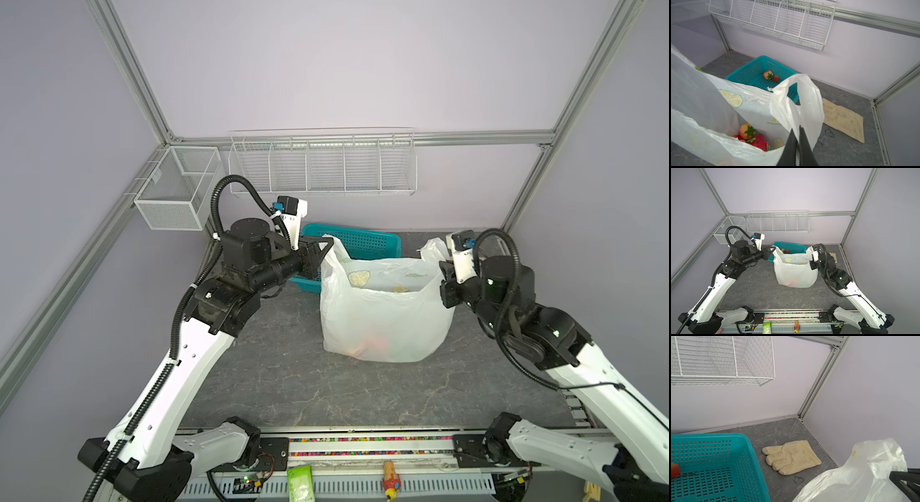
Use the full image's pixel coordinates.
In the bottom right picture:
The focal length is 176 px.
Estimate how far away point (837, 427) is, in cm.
86.9
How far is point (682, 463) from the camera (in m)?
0.505
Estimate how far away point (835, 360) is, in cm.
81.1
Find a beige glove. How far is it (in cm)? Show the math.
Position in the image: (790, 457)
Opposite edges: (788, 442), (795, 473)
Apparent size = sqrt((795 - 788)^2 + (473 - 442)^2) = 32 px
True size ≈ 13.6 cm
Depth = focal length * true size / apparent size = 176 * 13.6 / 32 = 74.8 cm
